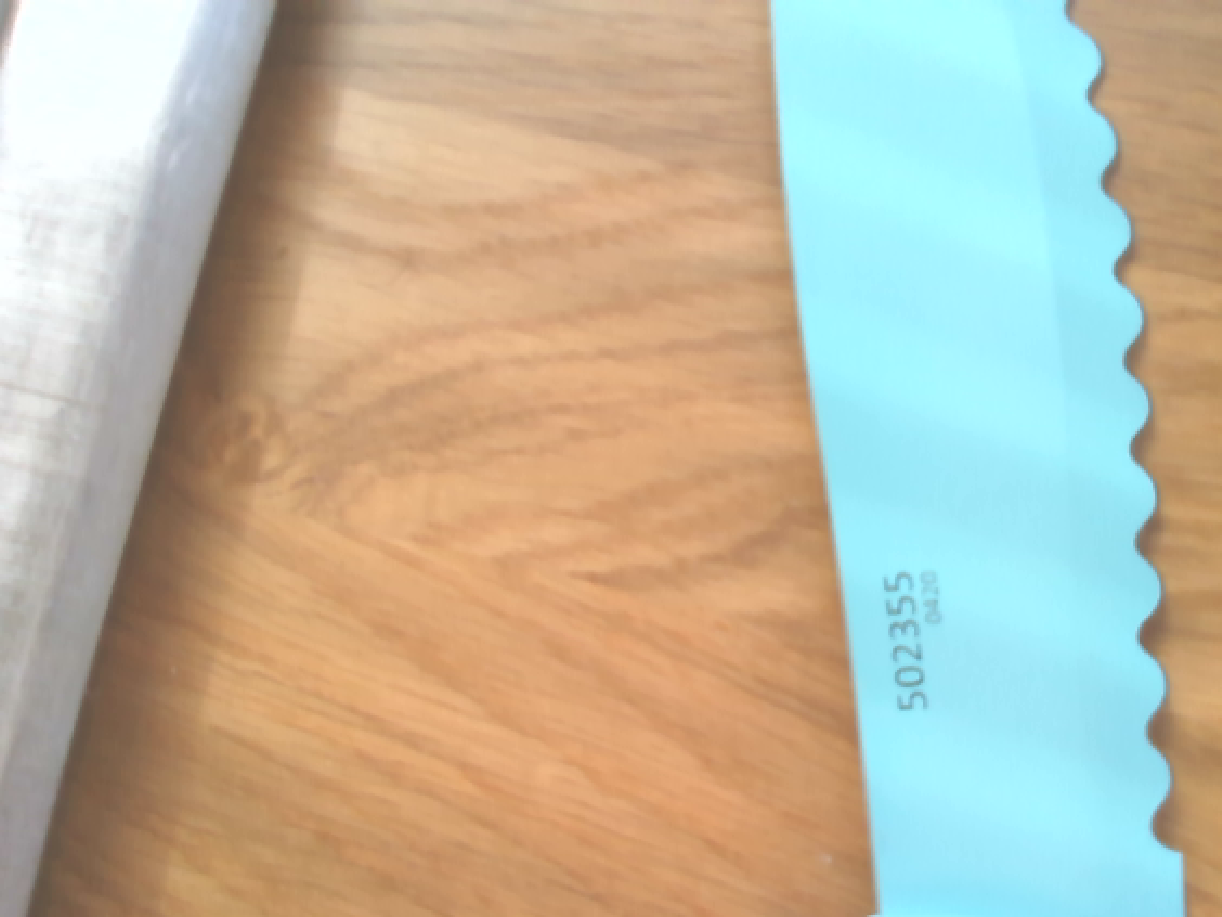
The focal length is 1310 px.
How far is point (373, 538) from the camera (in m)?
0.15
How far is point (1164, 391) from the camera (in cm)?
15.3
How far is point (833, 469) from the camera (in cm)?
14.8
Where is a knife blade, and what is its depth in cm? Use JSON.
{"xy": [976, 545], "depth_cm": 14.5}
